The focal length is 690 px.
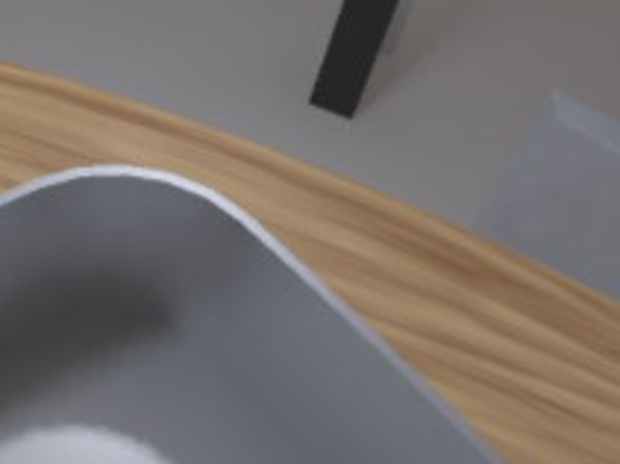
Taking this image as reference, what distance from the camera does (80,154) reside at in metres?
0.305

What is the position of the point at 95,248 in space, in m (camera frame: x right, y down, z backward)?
(-0.070, 0.005, -0.220)

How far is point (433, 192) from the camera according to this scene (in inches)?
64.21

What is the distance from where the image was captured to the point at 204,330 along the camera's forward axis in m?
0.237

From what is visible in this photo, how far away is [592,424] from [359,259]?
0.425ft

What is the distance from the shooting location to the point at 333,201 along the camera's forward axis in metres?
0.334

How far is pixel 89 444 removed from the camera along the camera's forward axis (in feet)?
0.668

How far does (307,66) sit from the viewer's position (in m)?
1.879

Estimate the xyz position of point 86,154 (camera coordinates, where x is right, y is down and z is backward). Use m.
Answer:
(-0.101, -0.038, -0.306)

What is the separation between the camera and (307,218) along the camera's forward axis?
12.53 inches

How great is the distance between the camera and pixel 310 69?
1.872 meters

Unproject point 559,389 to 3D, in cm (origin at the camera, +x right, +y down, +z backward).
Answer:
(11.5, 6.6, -29.5)

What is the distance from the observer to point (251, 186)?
0.323m
